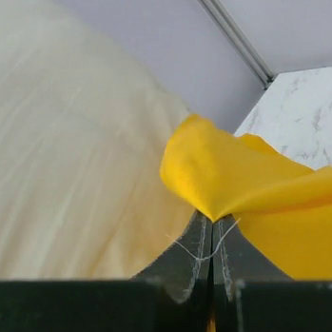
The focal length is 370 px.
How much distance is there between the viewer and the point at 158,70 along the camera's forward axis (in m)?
0.860

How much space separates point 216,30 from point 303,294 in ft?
3.126

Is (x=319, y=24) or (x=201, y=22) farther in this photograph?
(x=201, y=22)

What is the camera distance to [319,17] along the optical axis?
703mm

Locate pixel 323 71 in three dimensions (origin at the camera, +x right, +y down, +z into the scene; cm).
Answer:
(34.4, -20.6, 76.9)

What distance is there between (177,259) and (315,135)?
2.055 ft

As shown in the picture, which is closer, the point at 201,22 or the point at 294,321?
the point at 294,321

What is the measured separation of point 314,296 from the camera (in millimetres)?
32

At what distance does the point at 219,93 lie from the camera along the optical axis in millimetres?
940

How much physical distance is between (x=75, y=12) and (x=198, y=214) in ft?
2.437

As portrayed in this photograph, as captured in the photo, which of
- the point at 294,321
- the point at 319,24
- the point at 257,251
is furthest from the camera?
the point at 319,24

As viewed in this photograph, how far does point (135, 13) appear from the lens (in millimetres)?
821

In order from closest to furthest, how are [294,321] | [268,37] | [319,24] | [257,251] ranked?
[294,321], [257,251], [319,24], [268,37]

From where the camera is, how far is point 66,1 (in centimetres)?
76.1

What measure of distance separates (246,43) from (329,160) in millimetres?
461

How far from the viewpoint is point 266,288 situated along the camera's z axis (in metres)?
0.033

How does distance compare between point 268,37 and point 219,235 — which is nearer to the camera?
point 219,235

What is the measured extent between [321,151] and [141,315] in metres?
0.638

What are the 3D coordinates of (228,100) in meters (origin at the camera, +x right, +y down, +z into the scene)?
(0.164, -0.171, 0.954)

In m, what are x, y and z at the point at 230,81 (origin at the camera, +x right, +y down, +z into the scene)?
(0.169, -0.220, 0.949)

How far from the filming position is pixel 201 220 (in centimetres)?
12.3

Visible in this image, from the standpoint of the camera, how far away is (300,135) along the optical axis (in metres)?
0.684

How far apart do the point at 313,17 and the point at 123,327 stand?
80.9 centimetres
